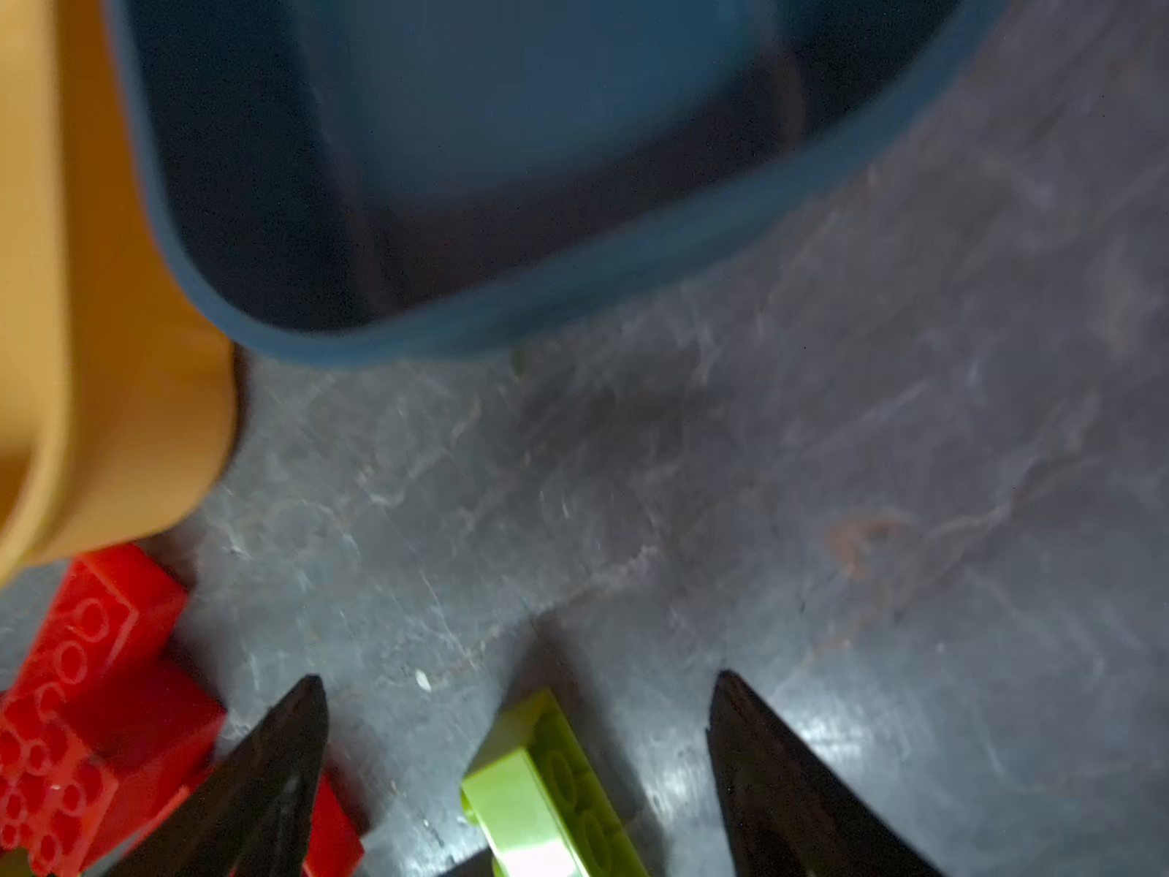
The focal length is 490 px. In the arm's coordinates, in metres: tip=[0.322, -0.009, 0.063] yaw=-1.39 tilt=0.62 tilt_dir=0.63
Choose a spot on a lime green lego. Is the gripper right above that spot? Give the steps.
Lime green lego: pixel (532, 793)
Where the gripper would land: (559, 624)
Gap right in the picture ~ -0.001 m
Gap up in the picture ~ -0.027 m
Picture right, in the arm's axes = (cos(yaw), sin(yaw)) = (cos(-1.39), sin(-1.39)) = (0.180, -0.984)
Picture up, in the arm's axes = (-sin(yaw), cos(yaw)) = (0.984, 0.180)
Move = gap right * picture right + gap up * picture up = -0.001 * (0.180, -0.984) + (-0.027) * (0.984, 0.180) = (-0.027, -0.004) m
New position = tip + move = (0.322, -0.009) + (-0.027, -0.004) = (0.295, -0.013) m
Length of the move = sqrt((-0.027)**2 + (-0.004)**2) = 0.027 m
Lined up (within 0.02 m)? 0.027 >= 0.02, so no
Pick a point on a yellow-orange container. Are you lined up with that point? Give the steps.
Yellow-orange container: pixel (25, 373)
Where the gripper would land: (559, 624)
Gap right in the picture ~ -0.218 m
Gap up in the picture ~ 0.081 m
Picture right, in the arm's axes = (cos(yaw), sin(yaw)) = (cos(-1.39), sin(-1.39)) = (0.180, -0.984)
Picture up, in the arm's axes = (-sin(yaw), cos(yaw)) = (0.984, 0.180)
Move = gap right * picture right + gap up * picture up = -0.218 * (0.180, -0.984) + 0.081 * (0.984, 0.180) = (0.040, 0.229) m
New position = tip + move = (0.322, -0.009) + (0.040, 0.229) = (0.362, 0.220) m
Length of the move = sqrt(0.040**2 + 0.229**2) = 0.232 m
Lined up (within 0.02 m)? 0.232 >= 0.02, so no
